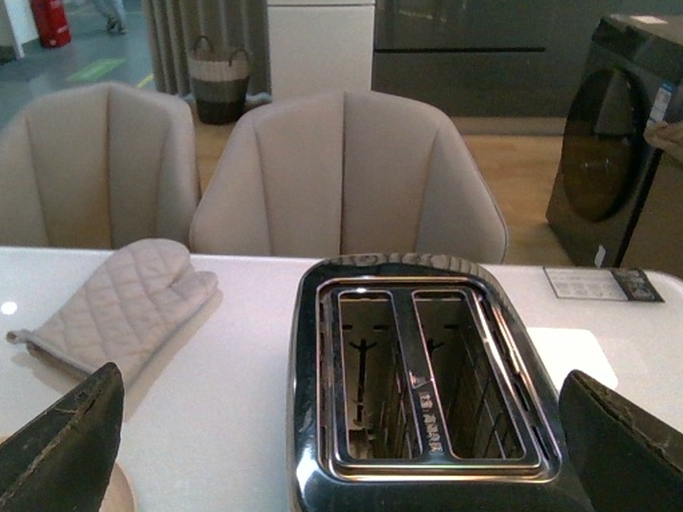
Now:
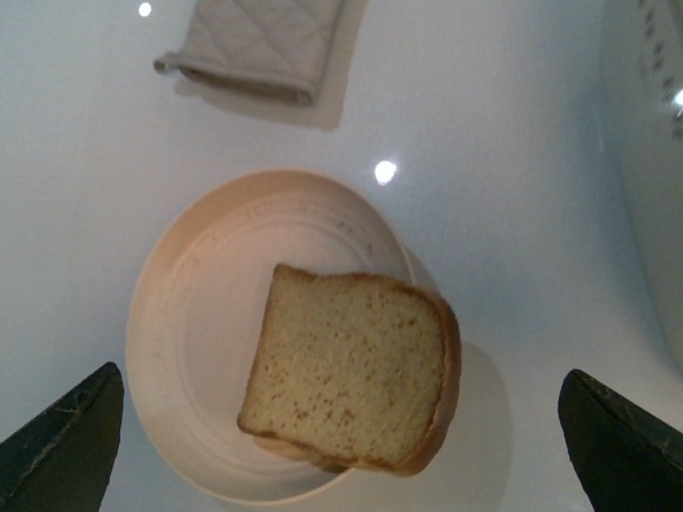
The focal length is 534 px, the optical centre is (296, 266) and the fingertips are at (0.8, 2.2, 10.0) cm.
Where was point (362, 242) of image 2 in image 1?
[109, 509]
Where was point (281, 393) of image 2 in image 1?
out of view
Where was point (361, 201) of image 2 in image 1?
[120, 473]
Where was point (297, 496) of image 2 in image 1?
out of view
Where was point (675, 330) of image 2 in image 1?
out of view
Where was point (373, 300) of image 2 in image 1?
out of view
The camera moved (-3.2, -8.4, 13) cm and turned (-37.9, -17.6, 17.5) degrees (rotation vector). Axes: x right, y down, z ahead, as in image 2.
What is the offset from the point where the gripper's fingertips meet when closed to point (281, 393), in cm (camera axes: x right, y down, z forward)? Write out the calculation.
Same point in image 1: out of view, so can't triangulate
Depth ≈ 33.1 cm
Right of the camera = (x - centre x) × depth / focal length = (281 - 296) × 33.1 / 534 = -0.9 cm
Down from the camera = (y - centre y) × depth / focal length = (393 - 266) × 33.1 / 534 = 7.9 cm
Offset = (right, down, depth) - fingertips = (-0.9, 7.9, 33.1) - (0.8, 2.2, 10.0) = (-1.7, 5.7, 23.1) cm
Between the fingers? no
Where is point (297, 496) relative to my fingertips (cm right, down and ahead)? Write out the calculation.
Same point in image 1: out of view, so can't triangulate
Depth ≈ 31.5 cm
Right of the camera = (x - centre x) × depth / focal length = (297 - 296) × 31.5 / 534 = 0.1 cm
Down from the camera = (y - centre y) × depth / focal length = (496 - 266) × 31.5 / 534 = 13.6 cm
Offset = (right, down, depth) - fingertips = (0.1, 13.6, 31.5) - (0.8, 2.2, 10.0) = (-0.7, 11.4, 21.5) cm
Between the fingers? no
